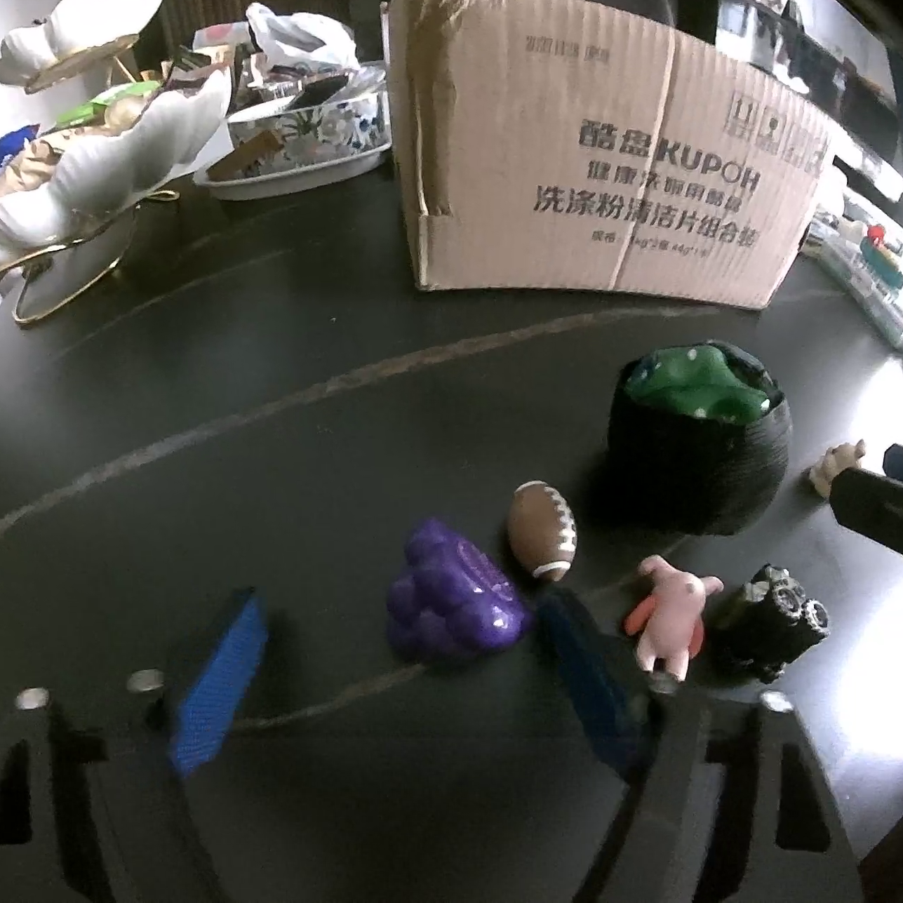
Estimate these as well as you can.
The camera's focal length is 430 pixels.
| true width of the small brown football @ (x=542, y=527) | 2.0 cm |
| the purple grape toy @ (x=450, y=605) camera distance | 9.0 cm |
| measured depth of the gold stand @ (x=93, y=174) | 16.2 cm |
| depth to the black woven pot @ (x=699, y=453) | 8.9 cm |
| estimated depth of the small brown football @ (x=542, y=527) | 11.4 cm |
